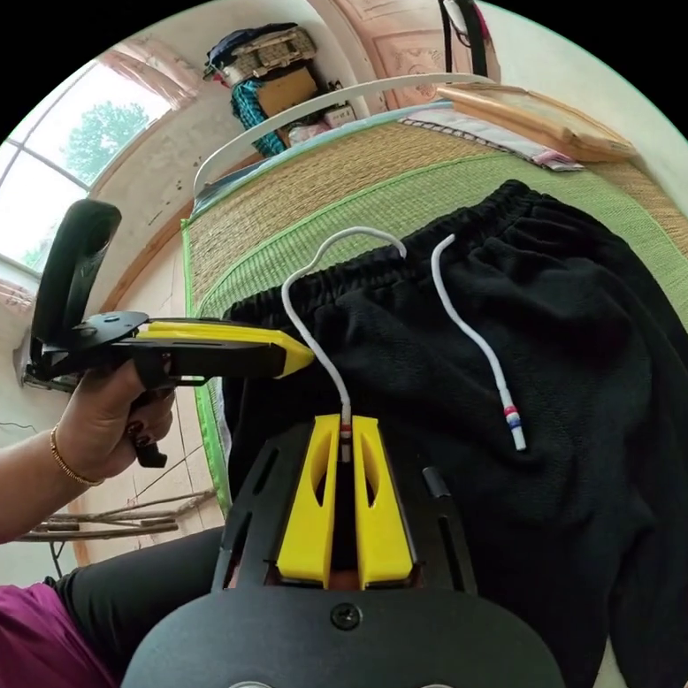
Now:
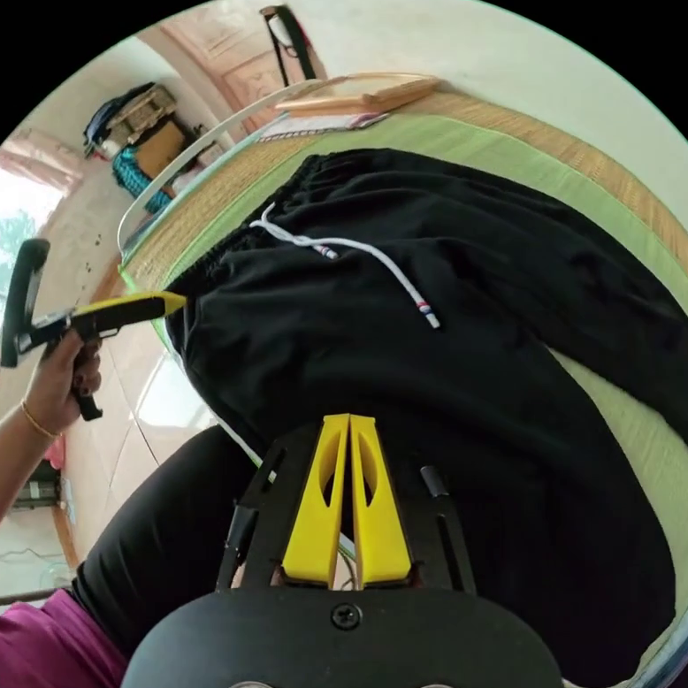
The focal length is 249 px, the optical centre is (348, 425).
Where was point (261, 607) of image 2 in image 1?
on the gripper
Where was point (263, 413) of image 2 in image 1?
hidden
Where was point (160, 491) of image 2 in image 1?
[154, 581]
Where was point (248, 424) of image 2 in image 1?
hidden
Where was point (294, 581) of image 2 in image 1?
on the gripper
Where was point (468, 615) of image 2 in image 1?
on the gripper
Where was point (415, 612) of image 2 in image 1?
on the gripper
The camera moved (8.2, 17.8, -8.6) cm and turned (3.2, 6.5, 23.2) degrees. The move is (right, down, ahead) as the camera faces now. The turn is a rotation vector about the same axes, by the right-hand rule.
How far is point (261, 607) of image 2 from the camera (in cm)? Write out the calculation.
Same point in image 1: it moves with the camera, so can't triangulate
Depth by eye: about 4.5 cm
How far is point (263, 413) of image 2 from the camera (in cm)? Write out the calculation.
Same point in image 1: hidden, so can't triangulate
Depth by eye: about 24.8 cm
